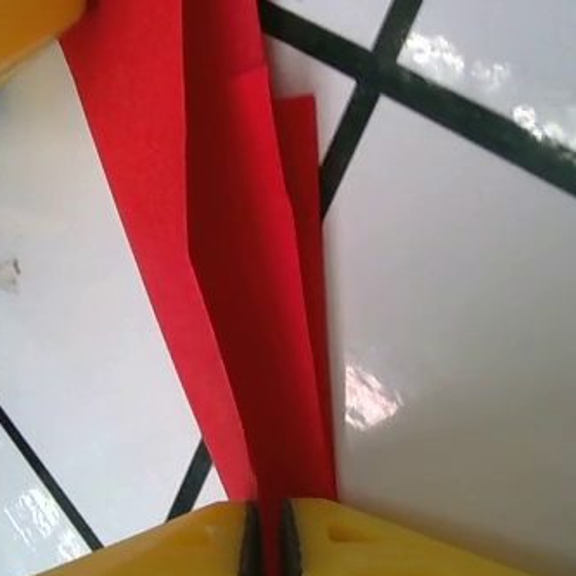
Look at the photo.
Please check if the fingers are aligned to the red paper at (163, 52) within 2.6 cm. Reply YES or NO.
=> NO.
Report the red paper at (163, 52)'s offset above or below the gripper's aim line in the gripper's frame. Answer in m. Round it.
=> 0.06 up
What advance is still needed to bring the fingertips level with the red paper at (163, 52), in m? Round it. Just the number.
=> 0.04
